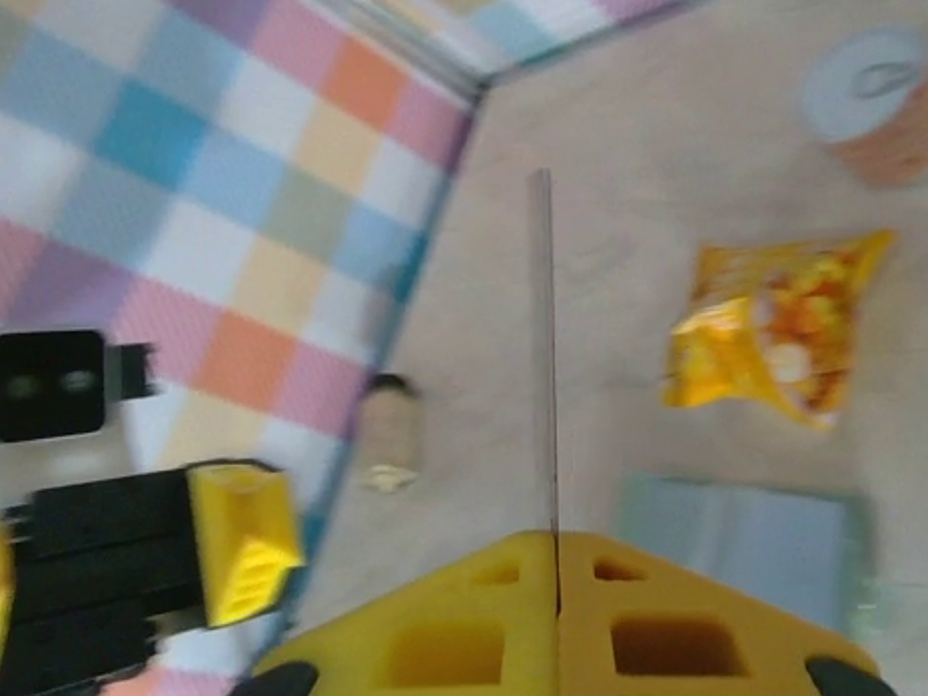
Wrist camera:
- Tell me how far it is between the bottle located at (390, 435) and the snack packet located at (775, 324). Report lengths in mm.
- approximately 420 millimeters
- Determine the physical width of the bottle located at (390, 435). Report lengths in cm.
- approximately 6.6 centimeters
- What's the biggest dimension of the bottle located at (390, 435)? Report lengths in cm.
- approximately 11.3 centimeters
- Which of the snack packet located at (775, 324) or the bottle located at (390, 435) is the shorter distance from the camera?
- the snack packet
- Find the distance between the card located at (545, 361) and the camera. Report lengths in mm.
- approximately 643 millimeters
